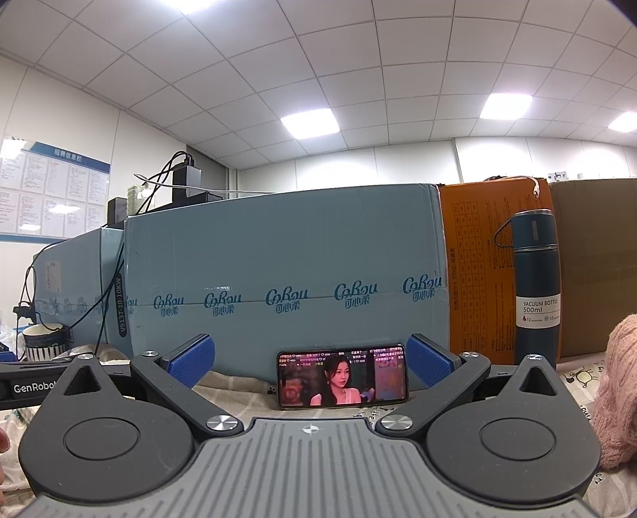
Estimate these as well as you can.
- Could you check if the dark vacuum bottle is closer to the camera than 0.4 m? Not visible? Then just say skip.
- Yep.
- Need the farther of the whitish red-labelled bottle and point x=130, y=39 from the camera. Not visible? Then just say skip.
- skip
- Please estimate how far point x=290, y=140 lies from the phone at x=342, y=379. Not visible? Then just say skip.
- 3.64 m.
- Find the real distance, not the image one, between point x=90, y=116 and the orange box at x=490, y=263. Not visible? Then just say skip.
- 3.01 m.
